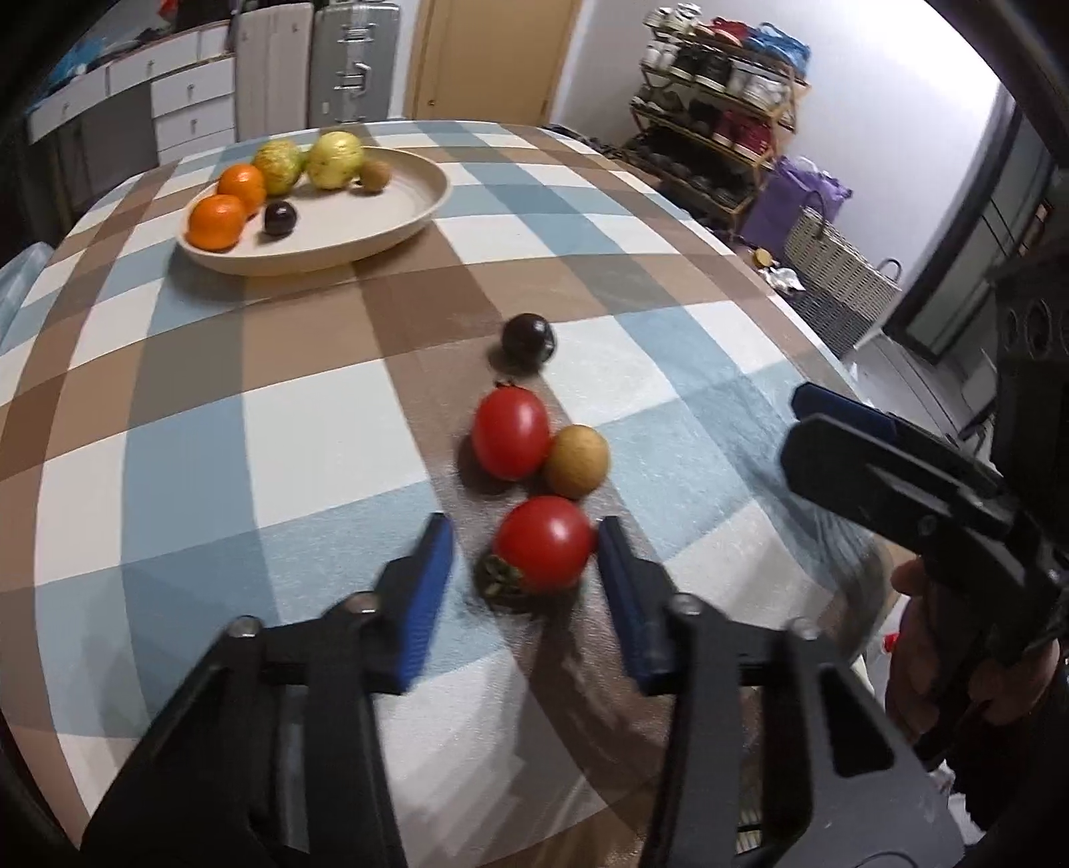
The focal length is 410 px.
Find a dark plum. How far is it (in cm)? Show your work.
Location: (528, 339)
Opposite edges: (515, 316), (540, 365)
Span in the image = sqrt((540 - 515)^2 + (365 - 316)^2) = 55 px
Real span: about 2.8 cm
Distance = focal length * real span / span in the image = 410 * 2.8 / 55 = 20.9 cm
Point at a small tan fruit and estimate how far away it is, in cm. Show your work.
Location: (576, 461)
Opposite edges: (549, 453), (608, 472)
Span in the image = sqrt((608 - 549)^2 + (472 - 453)^2) = 62 px
Real span: about 2.5 cm
Distance = focal length * real span / span in the image = 410 * 2.5 / 62 = 16.5 cm
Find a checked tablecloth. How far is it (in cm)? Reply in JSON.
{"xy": [201, 428], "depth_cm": 15.1}
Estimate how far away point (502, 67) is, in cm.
205.7
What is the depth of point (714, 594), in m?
0.16
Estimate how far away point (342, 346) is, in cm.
20.0
